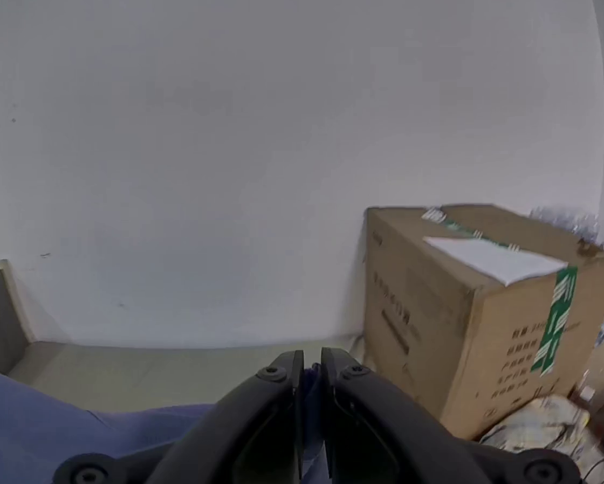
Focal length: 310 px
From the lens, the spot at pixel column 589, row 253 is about 0.529 meters away.
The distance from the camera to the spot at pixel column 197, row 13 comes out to 0.749 meters.
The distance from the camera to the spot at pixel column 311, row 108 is 0.877 meters.
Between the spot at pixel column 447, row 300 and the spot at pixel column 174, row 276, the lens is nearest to the spot at pixel column 447, row 300.
